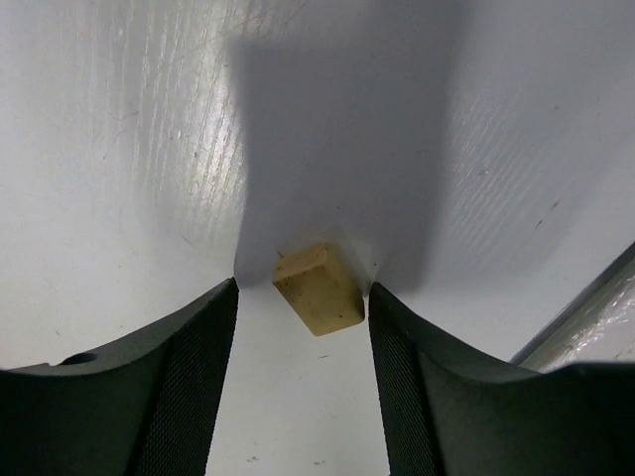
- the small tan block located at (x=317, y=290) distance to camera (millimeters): 139
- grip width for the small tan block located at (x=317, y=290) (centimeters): 2.4
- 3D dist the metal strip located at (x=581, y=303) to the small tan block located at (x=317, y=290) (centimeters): 10.2
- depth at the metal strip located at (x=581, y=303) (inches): 5.8
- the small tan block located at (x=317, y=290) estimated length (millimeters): 35
